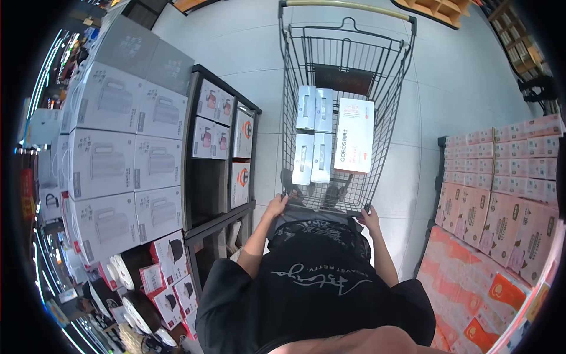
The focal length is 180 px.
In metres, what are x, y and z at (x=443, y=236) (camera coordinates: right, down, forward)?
(1.145, 0.445, 0.987)

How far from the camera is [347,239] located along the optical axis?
1.608 ft

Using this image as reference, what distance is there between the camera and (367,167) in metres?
0.680

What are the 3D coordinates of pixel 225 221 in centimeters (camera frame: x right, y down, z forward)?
(-42.4, 27.0, 105.5)

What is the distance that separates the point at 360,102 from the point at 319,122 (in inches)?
7.92

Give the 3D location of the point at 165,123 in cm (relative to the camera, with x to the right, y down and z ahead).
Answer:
(-49.6, -21.0, 55.0)

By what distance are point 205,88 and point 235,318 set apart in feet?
2.925

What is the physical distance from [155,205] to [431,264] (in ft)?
5.987

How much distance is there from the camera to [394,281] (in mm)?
402

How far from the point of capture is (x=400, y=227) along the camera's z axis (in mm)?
1343

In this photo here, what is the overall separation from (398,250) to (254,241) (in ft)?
4.772

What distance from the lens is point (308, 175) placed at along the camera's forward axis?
0.737m

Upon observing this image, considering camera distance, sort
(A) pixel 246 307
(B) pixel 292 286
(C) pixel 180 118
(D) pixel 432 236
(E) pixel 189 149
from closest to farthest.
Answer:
(A) pixel 246 307
(B) pixel 292 286
(C) pixel 180 118
(E) pixel 189 149
(D) pixel 432 236

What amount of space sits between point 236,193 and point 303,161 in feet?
2.128

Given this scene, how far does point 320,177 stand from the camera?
73.6 cm

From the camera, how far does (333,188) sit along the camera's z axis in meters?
1.446

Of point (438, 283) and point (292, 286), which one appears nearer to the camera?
point (292, 286)

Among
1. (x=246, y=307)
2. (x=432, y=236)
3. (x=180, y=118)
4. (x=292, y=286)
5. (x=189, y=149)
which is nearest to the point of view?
(x=246, y=307)

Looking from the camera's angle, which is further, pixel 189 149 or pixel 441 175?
pixel 441 175

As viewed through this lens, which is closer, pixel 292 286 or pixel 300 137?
pixel 292 286

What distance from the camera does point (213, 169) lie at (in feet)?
3.429

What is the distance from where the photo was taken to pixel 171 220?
613 mm

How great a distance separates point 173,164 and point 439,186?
181.2cm
